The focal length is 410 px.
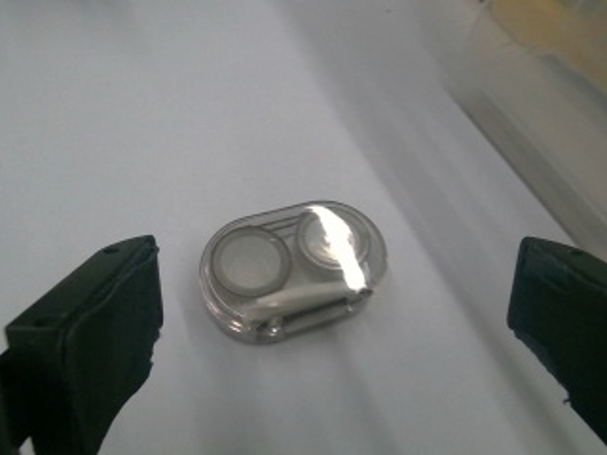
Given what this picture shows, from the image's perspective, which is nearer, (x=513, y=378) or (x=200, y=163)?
(x=513, y=378)

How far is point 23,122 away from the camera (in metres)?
0.17

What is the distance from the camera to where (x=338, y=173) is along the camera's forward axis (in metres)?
0.18

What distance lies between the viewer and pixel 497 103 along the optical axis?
216 millimetres

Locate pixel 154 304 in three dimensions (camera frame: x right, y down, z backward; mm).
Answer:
(-32, 16, -88)

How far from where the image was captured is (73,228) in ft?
0.50

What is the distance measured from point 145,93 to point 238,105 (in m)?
0.04

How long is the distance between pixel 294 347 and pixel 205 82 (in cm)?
13.4

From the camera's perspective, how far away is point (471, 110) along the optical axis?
0.21m

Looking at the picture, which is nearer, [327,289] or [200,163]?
[327,289]

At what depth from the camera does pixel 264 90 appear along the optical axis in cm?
20.1

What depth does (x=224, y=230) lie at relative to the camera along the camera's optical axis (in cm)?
14.9

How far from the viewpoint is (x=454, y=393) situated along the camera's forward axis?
0.448 ft

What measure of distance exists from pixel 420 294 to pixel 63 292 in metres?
0.12

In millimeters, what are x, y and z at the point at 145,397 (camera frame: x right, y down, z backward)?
(-48, 52, -125)

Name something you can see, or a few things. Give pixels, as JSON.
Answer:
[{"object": "small clear case", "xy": [294, 272]}]

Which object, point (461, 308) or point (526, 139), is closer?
point (461, 308)

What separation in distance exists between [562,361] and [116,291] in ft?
0.28
